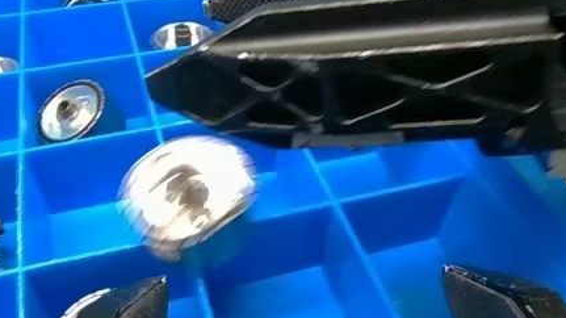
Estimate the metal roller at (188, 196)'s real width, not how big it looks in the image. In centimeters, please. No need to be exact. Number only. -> 4
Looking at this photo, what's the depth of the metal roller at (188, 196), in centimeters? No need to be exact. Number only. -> 16
